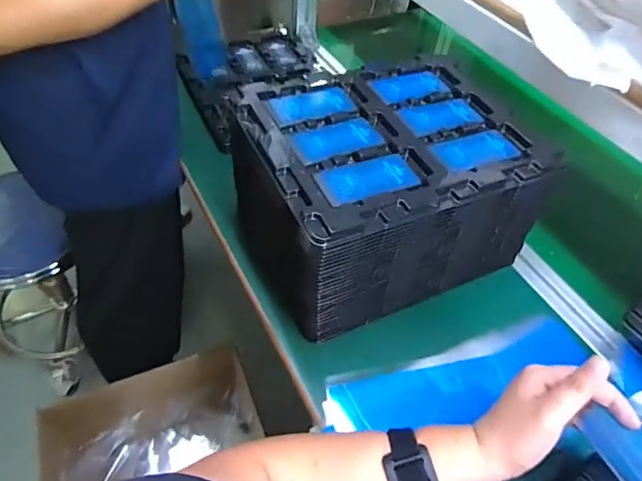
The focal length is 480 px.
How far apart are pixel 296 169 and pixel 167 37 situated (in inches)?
10.73

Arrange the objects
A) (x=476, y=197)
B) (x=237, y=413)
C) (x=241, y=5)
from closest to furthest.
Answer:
(x=476, y=197) → (x=237, y=413) → (x=241, y=5)

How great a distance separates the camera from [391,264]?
452 mm

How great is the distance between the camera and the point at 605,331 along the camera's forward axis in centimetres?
52.1

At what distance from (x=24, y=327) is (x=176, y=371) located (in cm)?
53.8

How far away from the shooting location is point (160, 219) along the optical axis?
0.70 m

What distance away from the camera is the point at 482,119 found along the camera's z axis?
50.4 cm

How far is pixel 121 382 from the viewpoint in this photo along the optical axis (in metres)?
0.85

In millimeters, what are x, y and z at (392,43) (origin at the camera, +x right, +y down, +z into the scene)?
(168, -464, 1126)

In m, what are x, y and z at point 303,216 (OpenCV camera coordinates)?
(-0.015, -0.019, 0.392)

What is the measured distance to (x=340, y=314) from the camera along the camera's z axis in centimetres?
48.2

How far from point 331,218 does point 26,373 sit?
121.7cm

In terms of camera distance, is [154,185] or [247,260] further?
[154,185]

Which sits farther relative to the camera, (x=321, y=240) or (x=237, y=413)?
(x=237, y=413)

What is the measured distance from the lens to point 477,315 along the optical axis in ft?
1.77

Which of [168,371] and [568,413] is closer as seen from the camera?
[568,413]

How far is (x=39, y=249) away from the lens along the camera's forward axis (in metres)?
1.11

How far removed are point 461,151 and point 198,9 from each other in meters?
0.47

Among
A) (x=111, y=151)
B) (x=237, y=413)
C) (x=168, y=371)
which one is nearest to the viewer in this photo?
(x=111, y=151)

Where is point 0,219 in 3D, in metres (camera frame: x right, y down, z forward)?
(-0.710, -0.046, 1.062)

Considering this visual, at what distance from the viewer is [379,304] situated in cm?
50.4

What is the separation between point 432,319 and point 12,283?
33.56 inches

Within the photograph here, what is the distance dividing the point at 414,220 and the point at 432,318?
0.17m
